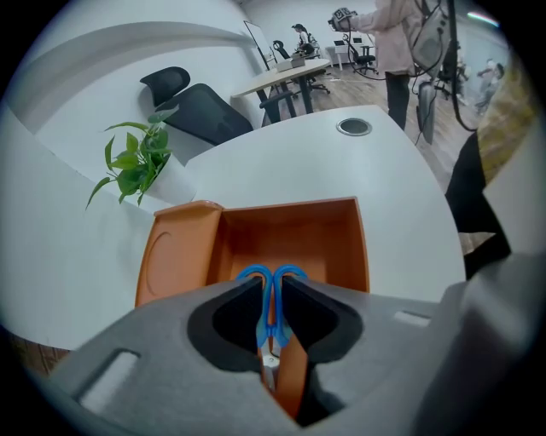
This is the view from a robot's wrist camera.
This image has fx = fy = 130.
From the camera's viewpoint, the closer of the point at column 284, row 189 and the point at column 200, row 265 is the point at column 200, row 265.
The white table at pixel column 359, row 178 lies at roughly 150 mm from the camera.
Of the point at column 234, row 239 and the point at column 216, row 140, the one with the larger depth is the point at column 216, row 140.
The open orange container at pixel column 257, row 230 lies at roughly 158 mm from the camera.
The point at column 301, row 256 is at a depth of 130 mm.
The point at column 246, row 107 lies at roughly 1259 mm from the camera.
